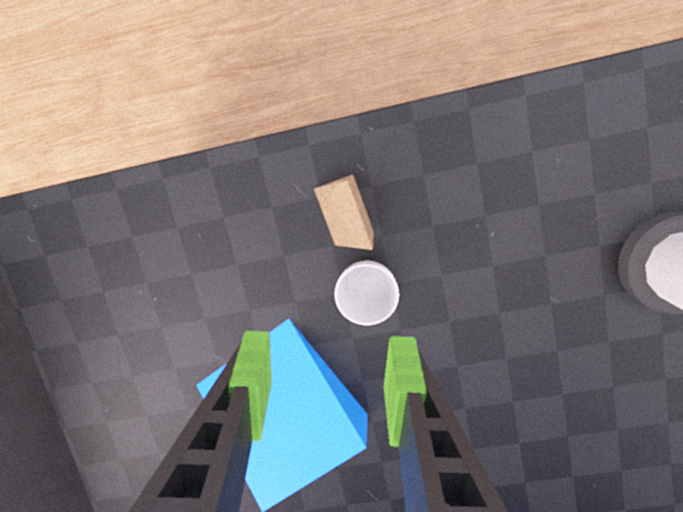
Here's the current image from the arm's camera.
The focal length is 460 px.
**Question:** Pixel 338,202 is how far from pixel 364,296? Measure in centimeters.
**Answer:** 10.6 cm

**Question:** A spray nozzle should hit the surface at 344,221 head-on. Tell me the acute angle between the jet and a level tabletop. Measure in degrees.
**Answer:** 27°

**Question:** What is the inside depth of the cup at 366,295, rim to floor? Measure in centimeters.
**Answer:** 3.5 cm

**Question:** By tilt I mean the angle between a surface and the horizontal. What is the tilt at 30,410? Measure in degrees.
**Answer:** 90°

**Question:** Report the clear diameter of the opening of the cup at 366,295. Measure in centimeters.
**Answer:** 5.3 cm

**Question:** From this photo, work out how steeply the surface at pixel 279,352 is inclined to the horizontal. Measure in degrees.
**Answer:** 23°

